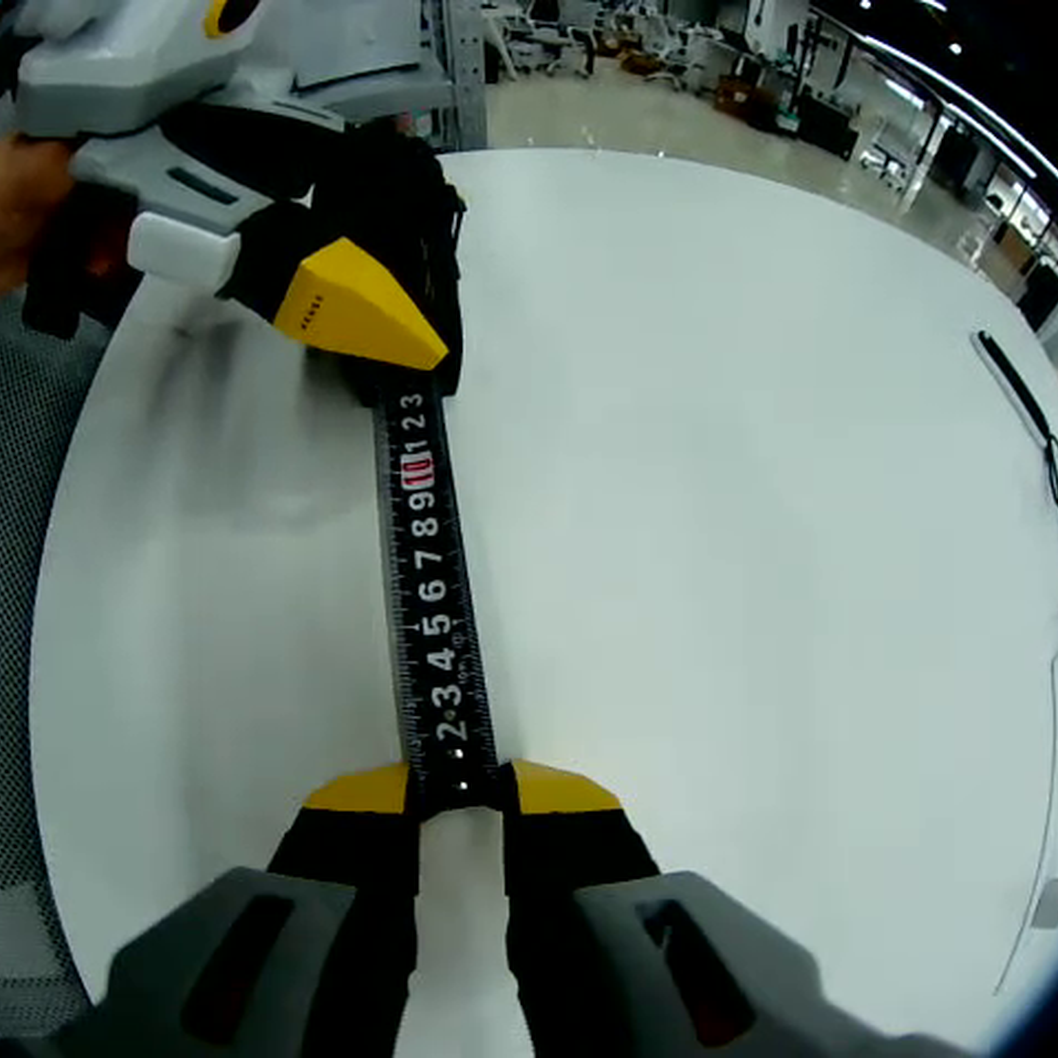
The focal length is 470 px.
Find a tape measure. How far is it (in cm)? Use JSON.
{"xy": [444, 706], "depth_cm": 11.1}
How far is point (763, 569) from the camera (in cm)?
14.3
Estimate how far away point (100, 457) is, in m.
0.181
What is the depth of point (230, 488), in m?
0.167
